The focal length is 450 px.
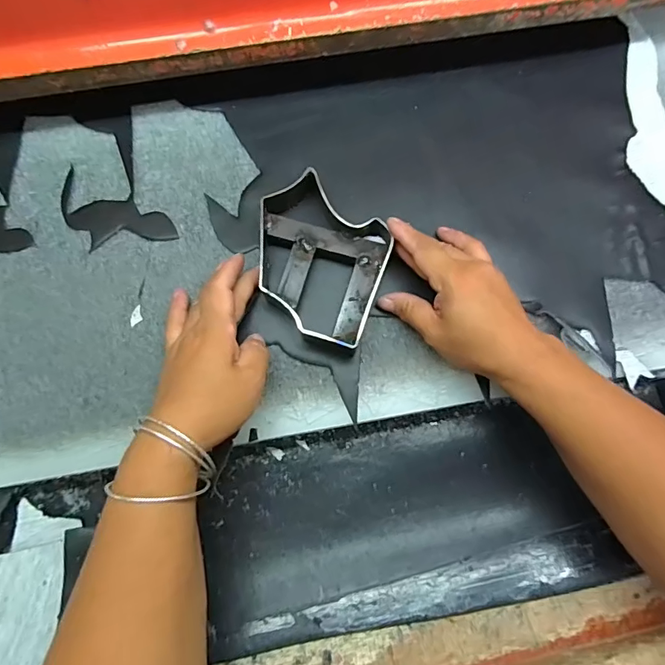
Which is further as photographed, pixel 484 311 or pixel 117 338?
pixel 117 338

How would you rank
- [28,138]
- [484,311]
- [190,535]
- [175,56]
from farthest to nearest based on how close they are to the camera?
[28,138], [175,56], [484,311], [190,535]

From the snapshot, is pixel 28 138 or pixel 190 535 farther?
pixel 28 138

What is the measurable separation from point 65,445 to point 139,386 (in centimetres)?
6.7

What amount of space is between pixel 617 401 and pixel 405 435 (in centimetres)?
16.3

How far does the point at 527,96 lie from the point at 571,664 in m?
0.47

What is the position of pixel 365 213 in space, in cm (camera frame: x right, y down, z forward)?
(3.1, -11.1, 41.0)

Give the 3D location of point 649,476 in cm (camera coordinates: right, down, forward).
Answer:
(20.5, 9.2, 29.6)

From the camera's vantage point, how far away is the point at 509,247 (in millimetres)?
403

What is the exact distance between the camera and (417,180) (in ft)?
1.36

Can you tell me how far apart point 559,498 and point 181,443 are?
29.9cm

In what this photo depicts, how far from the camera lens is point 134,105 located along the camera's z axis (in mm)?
425

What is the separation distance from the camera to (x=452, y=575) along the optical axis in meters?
0.36

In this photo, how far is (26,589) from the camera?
360 mm

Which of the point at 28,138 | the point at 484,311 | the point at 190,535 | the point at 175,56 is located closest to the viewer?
the point at 190,535

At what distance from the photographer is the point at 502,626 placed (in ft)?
1.15

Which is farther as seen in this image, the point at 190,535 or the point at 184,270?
the point at 184,270

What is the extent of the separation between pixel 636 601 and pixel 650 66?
48.9cm

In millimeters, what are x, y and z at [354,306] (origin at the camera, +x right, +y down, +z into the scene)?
(18, -23, 367)

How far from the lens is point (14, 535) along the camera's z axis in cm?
37.2

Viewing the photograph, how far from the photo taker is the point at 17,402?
0.37 metres

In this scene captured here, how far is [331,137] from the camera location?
419mm

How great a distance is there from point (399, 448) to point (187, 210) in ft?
0.92
